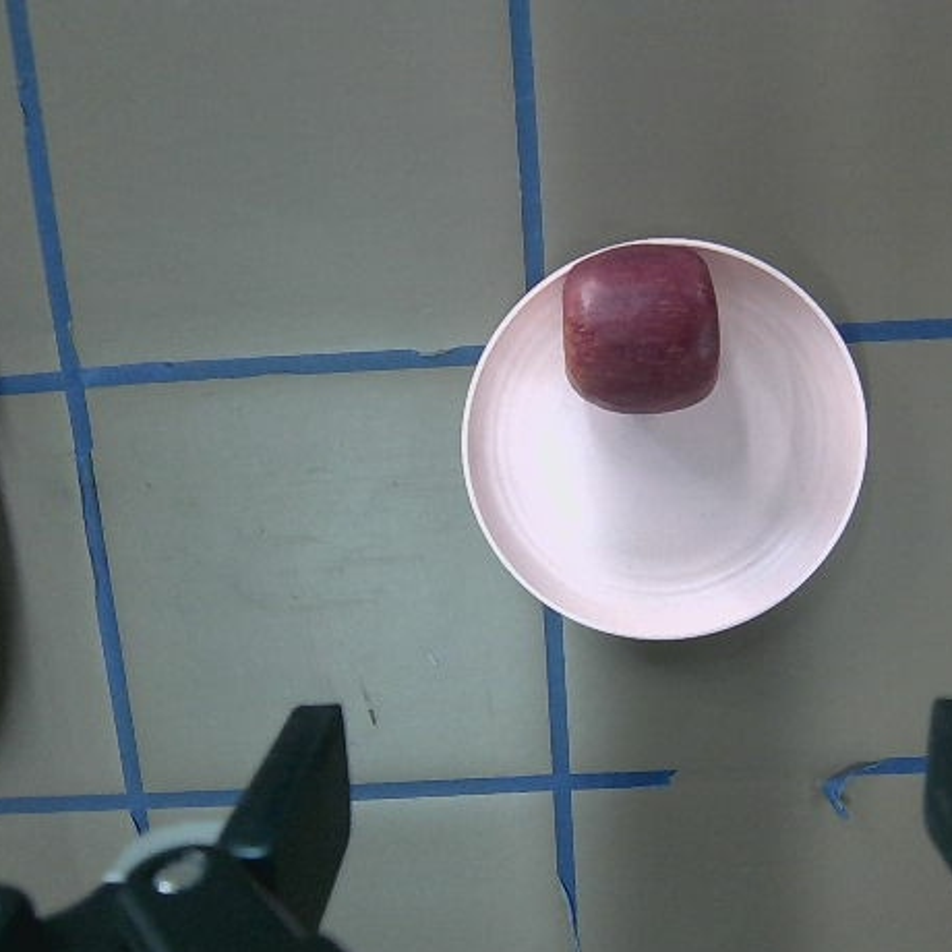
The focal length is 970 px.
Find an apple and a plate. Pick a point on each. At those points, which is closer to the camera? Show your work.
Apple: pixel (638, 301), depth: about 40.4 cm
Plate: pixel (657, 526), depth: about 49.9 cm
Compare the depths: 40.4 < 49.9
Answer: apple
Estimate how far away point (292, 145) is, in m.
0.468
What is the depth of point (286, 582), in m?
0.514
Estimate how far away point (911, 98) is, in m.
0.462
